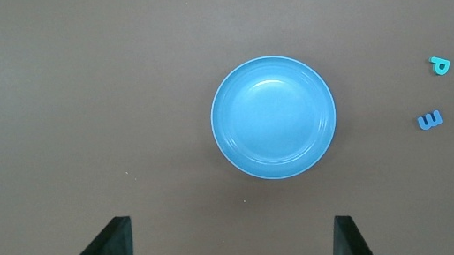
how far till the fingertips are even with the blue plate @ (273, 118)
[a] 40 cm
[b] 19 cm

a

Is it a move to the right to line the TCP up with the blue plate @ (273, 118)?
[a] No
[b] Yes

b

